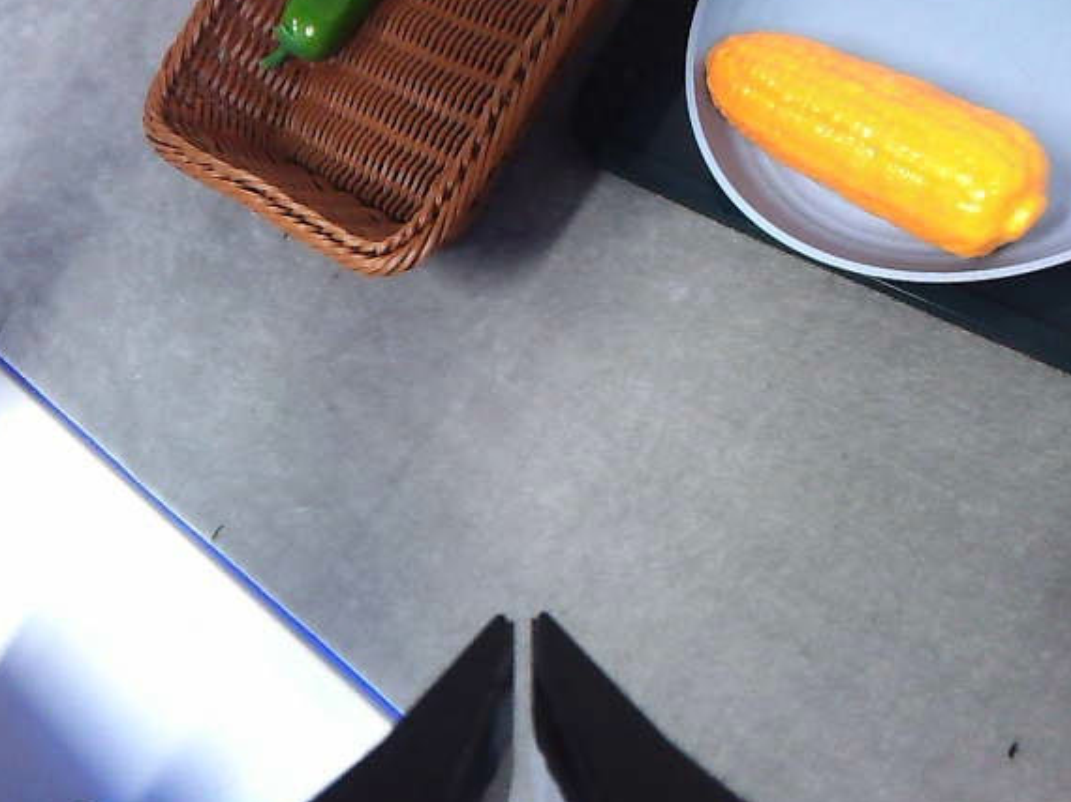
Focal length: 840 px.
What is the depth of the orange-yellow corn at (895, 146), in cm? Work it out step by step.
Physical size ~ 13.5 cm
Opposite edges: (706, 59), (1041, 213)
Apparent size = sqrt((1041 - 706)**2 + (213 - 59)**2) = 369 px
Distance = focal length * physical size / apparent size = 840 * 13.5 / 369 = 30.7 cm
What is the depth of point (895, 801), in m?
0.289
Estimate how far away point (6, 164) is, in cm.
55.2
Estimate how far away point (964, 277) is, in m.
0.286
